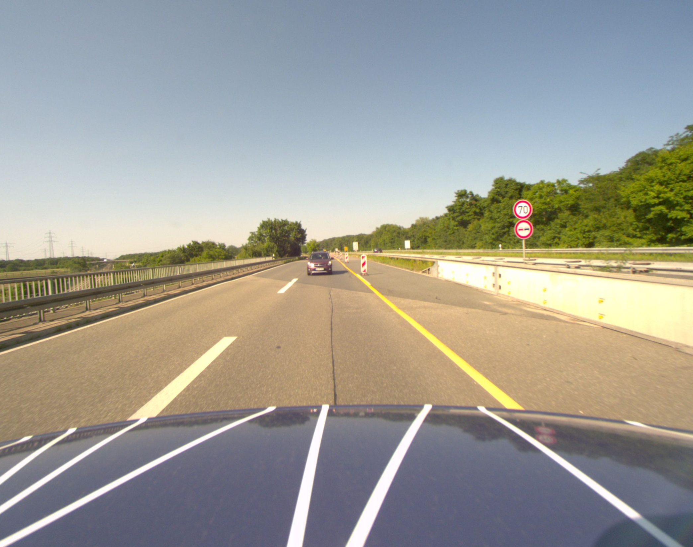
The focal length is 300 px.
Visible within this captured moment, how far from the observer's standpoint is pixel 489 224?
38885 millimetres

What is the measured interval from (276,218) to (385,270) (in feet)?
147

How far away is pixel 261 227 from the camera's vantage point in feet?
192

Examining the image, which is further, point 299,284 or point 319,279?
point 319,279

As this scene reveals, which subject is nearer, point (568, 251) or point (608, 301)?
point (608, 301)

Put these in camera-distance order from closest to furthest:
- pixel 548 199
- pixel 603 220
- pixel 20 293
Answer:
pixel 20 293 → pixel 603 220 → pixel 548 199

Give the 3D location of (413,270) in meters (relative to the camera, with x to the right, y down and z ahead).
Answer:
(4.40, -0.27, 20.87)

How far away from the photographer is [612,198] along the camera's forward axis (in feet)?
164

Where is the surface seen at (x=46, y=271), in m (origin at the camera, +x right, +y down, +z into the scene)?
(-65.35, -0.42, 61.43)

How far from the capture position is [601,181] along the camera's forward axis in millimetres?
45512

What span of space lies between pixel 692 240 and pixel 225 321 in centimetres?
3122

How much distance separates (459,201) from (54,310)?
179ft

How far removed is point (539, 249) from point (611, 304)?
2688cm

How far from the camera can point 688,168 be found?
2127cm

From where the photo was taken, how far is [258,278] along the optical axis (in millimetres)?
18809

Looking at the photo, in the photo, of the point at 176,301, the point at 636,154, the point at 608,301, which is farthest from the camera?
the point at 636,154

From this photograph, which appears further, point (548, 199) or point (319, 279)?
point (548, 199)

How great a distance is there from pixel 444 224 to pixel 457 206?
637 cm

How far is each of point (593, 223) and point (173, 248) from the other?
72487 mm

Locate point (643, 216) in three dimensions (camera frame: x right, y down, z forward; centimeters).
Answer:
(2221, -437, 2431)

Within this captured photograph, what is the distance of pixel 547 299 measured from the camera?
710 cm

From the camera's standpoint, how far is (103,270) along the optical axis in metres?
72.1

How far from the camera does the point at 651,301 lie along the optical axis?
4794 mm
